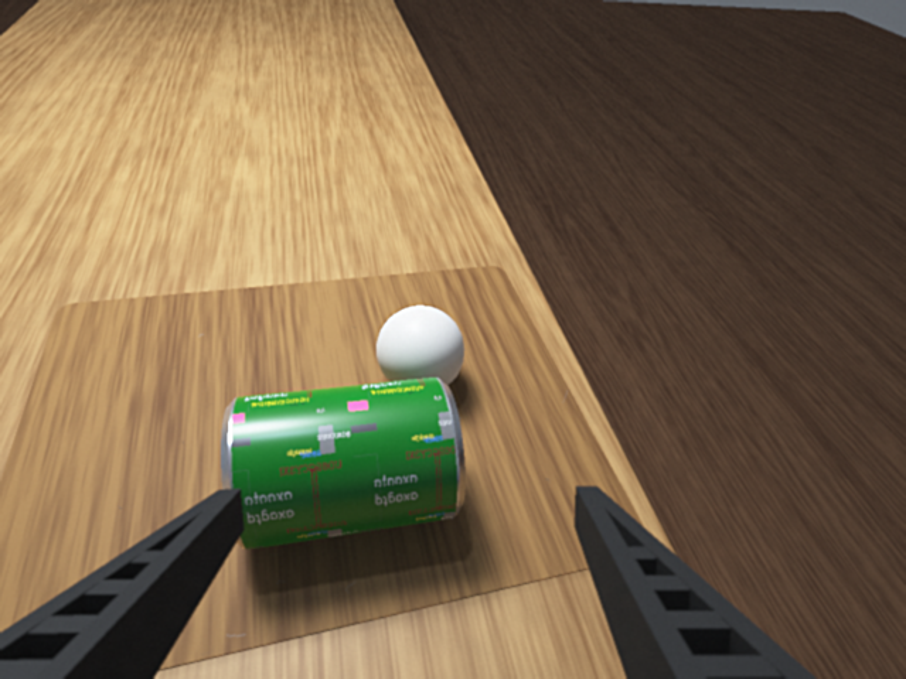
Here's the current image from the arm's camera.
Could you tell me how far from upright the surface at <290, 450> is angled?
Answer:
about 65°
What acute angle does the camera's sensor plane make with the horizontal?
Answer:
about 47°
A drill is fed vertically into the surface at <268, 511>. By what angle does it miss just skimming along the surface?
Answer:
about 24°
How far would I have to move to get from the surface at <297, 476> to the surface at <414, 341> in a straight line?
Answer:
about 116 mm
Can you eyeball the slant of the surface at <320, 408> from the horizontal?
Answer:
about 7°
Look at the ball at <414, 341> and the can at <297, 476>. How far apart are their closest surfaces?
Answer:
about 18 mm
